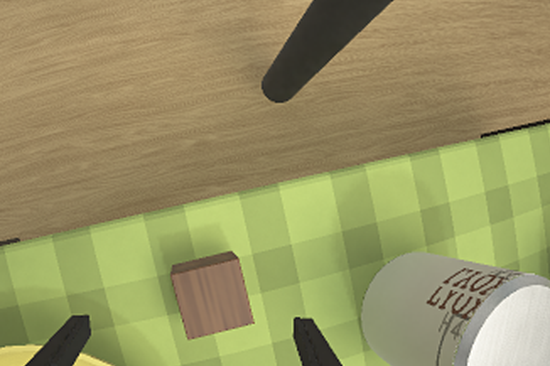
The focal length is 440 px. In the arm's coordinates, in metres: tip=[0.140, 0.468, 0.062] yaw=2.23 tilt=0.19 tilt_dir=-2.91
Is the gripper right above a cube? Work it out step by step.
Cube: at (211, 294)
Going straight down, the gripper lands at: (188, 281)
Offset right in the image: about 0.012 m
Offset up in the image: about -0.006 m
Image right, in the arm's axes = (cos(yaw), sin(yaw)) = (cos(2.23), sin(2.23)) = (-0.612, 0.790)
Image up, in the arm's axes = (-sin(yaw), cos(yaw)) = (-0.790, -0.612)
Move = offset right * image right + offset up * image up = 0.012 * (-0.612, 0.790) + (-0.006) * (-0.790, -0.612) = (-0.003, 0.013) m
Target = tip + move = (0.140, 0.468) + (-0.003, 0.013) = (0.137, 0.481) m
Distance to move = sqrt((-0.003)^2 + 0.013^2) = 0.013 m
Lined up (within 0.02 m)? 0.013 < 0.02, so yes
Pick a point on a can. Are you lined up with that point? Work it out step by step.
Can: at (469, 334)
Going straight down, the gripper lands at: (188, 281)
Offset right in the image: about 0.109 m
Offset up in the image: about -0.013 m
Image right, in the arm's axes = (cos(yaw), sin(yaw)) = (cos(2.23), sin(2.23)) = (-0.612, 0.790)
Image up, in the arm's axes = (-sin(yaw), cos(yaw)) = (-0.790, -0.612)
Move = offset right * image right + offset up * image up = 0.109 * (-0.612, 0.790) + (-0.013) * (-0.790, -0.612) = (-0.056, 0.094) m
Target = tip + move = (0.140, 0.468) + (-0.056, 0.094) = (0.084, 0.562) m
Distance to move = sqrt((-0.056)^2 + 0.094^2) = 0.109 m
Lined up (within 0.02 m)? 0.109 >= 0.02, so no
